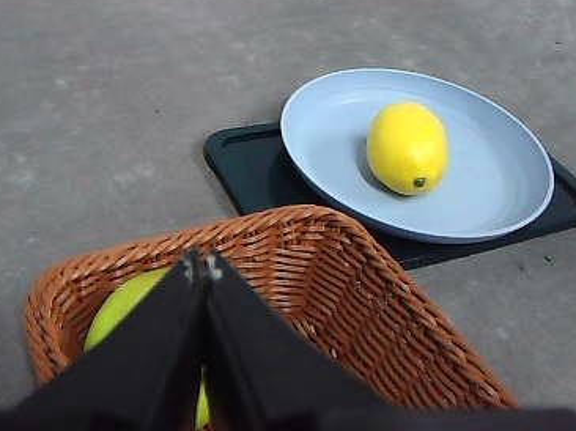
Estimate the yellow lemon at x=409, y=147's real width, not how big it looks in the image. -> 2.2 inches.
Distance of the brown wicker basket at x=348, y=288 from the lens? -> 16.1 inches.
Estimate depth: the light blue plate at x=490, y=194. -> 21.3 inches.
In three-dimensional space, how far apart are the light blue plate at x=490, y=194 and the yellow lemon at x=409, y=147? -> 3.6 inches.
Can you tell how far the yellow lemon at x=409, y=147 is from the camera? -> 19.6 inches.
